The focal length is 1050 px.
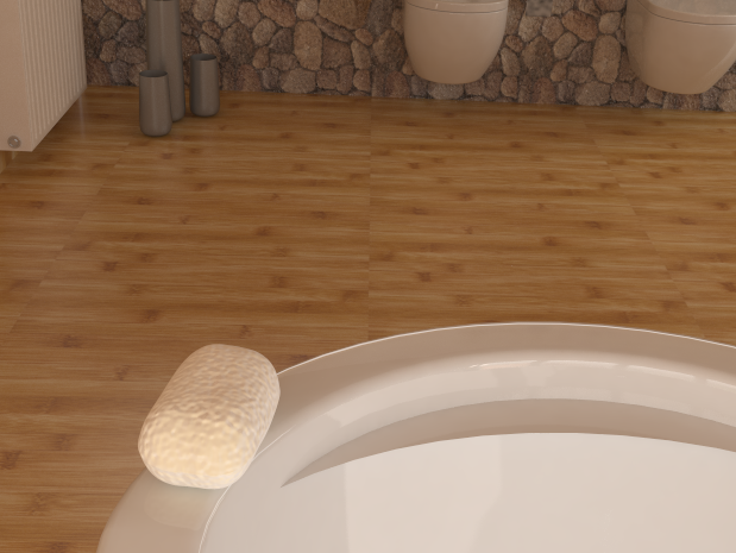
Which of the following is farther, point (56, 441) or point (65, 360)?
point (65, 360)

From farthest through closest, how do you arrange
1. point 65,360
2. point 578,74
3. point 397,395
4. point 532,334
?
point 578,74
point 65,360
point 532,334
point 397,395

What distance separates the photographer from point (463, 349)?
1.14 m

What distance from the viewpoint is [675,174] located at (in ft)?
11.8

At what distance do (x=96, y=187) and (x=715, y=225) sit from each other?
1918mm

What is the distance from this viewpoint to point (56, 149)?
11.8 ft

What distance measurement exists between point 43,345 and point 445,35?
6.02 ft

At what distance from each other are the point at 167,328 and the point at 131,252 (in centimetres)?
44

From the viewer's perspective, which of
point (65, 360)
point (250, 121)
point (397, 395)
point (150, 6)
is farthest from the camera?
point (250, 121)

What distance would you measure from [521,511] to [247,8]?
3.22 metres

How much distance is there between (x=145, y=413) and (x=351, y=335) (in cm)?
54

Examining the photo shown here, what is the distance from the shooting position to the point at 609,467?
118 cm

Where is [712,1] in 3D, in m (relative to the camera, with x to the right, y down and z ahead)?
(1.26, -1.00, 3.76)

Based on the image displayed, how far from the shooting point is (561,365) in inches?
45.1

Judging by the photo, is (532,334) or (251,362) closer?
(251,362)

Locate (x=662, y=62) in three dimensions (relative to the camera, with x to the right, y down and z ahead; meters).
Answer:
(1.07, -0.78, 3.75)

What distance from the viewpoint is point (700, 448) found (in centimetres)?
114

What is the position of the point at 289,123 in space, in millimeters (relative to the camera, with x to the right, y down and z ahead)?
(-292, -572, 3921)

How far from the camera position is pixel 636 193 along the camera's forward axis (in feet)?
11.2

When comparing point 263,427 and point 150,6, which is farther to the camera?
point 150,6

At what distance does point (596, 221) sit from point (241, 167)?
1172mm

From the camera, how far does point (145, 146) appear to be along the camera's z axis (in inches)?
143

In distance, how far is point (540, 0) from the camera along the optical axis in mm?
3902
